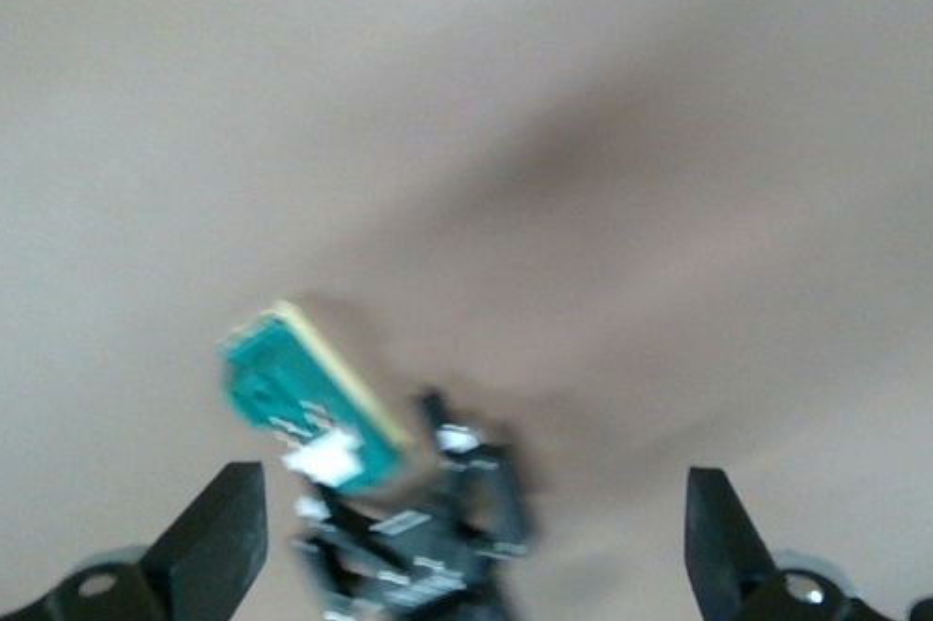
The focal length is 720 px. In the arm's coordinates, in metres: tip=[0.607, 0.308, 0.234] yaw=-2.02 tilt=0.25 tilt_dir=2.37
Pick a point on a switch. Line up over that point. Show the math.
Switch: at (305, 396)
Spot straight below the gripper: (542, 177)
Offset right in the image ≈ -0.130 m
Offset up in the image ≈ -0.116 m
Image right, in the arm's axes = (cos(yaw), sin(yaw)) = (cos(-2.02), sin(-2.02)) = (-0.434, -0.901)
Image up, in the arm's axes = (-sin(yaw), cos(yaw)) = (0.901, -0.434)
Move = offset right × image right + offset up × image up = -0.130 × (-0.434, -0.901) + (-0.116) × (0.901, -0.434) = (-0.048, 0.167) m
Goal = tip + move = (0.607, 0.308) + (-0.048, 0.167) = (0.559, 0.475) m
Length of the move = √((-0.048)² + 0.167²) = 0.174 m
Lined up already (within 0.02 m)? 0.174 ≥ 0.02, so no
